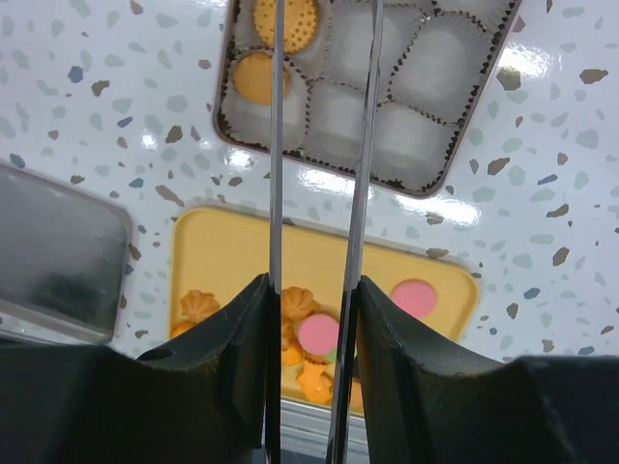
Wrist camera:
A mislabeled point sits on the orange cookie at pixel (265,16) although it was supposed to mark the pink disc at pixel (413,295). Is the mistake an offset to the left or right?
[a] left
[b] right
a
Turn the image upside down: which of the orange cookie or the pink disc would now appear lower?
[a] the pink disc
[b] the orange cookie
b
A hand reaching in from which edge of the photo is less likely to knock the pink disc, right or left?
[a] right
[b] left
b
